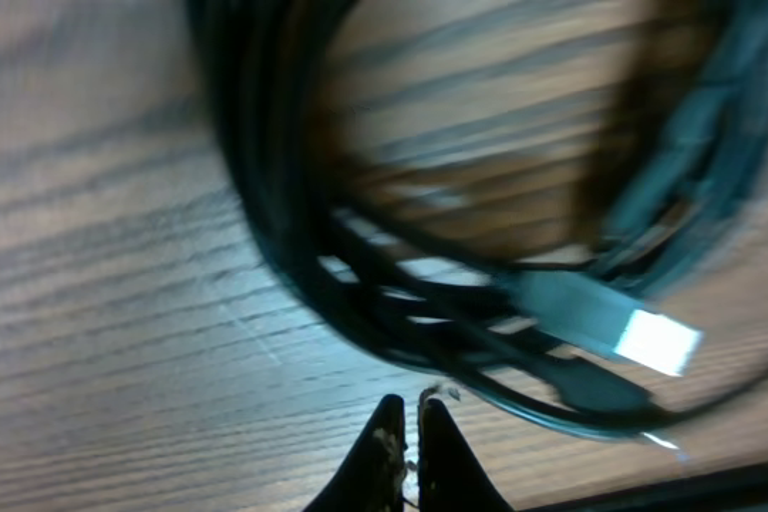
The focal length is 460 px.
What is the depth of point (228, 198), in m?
0.11
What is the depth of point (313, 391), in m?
0.15
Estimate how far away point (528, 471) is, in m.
0.19
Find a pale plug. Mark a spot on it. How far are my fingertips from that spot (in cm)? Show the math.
Where the fingertips would meet: pixel (413, 420), depth ≈ 9.5 cm
Pale plug: pixel (656, 342), depth ≈ 10.9 cm
Forward = object depth - fingertip depth = 10.9 - 9.5 = 1.4 cm
Right of the fingertips ≈ 5.7 cm
Down from the fingertips ≈ -1.3 cm
Straight-line distance = √(forward² + right² + down²) = √(1.4² + 5.7² + (-1.3)²) = 6.0 cm
